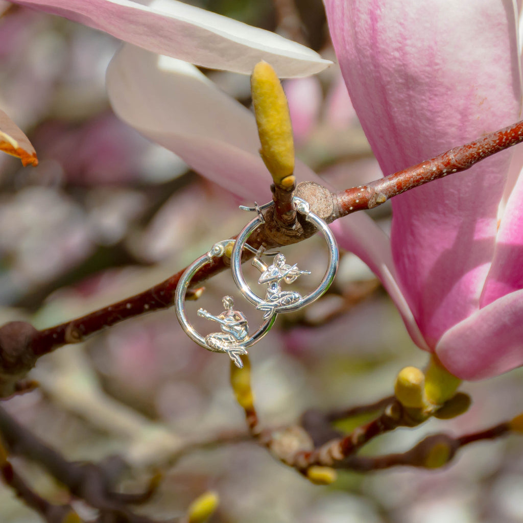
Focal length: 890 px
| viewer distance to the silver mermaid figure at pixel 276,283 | 16.2 cm |
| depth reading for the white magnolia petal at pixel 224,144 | 16.8 cm |
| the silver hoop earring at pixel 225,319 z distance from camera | 16.6 cm |
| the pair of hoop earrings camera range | 16.1 cm |
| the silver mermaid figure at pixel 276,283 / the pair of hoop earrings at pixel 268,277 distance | 0.2 cm |
